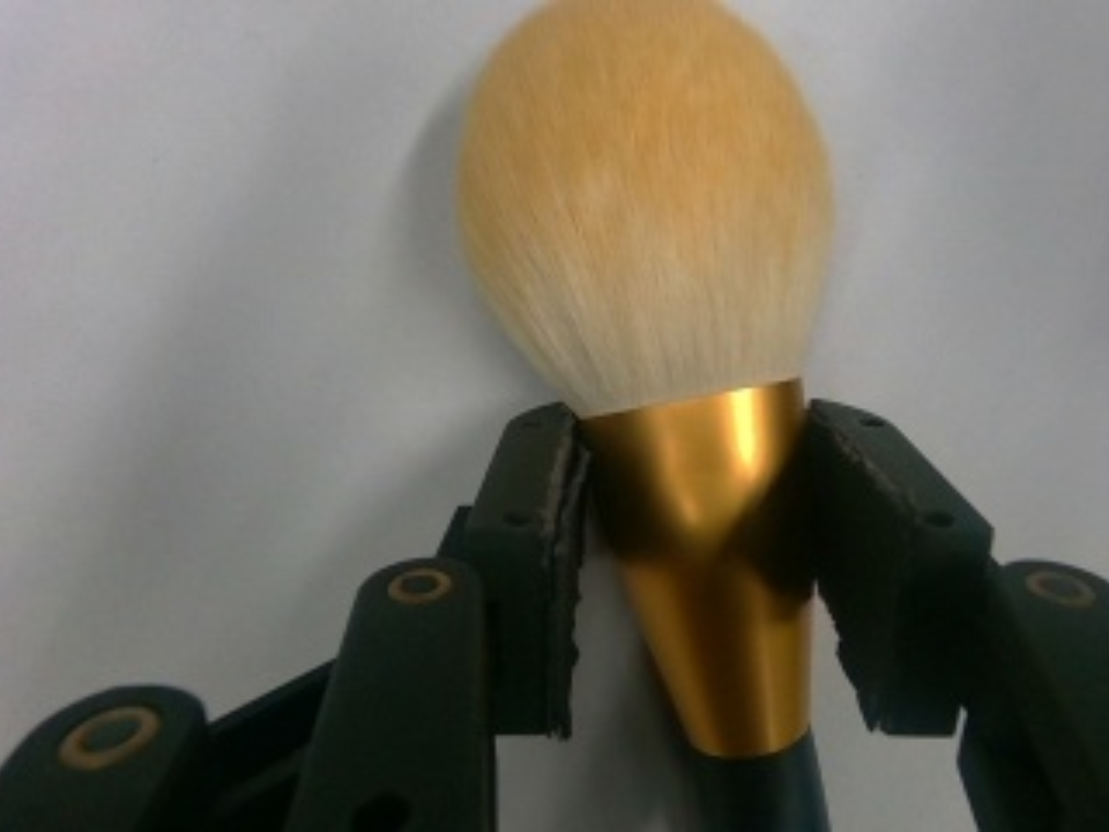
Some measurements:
Prompt: Distance of the gold ferrule from the lens, in inches?
Response: 3

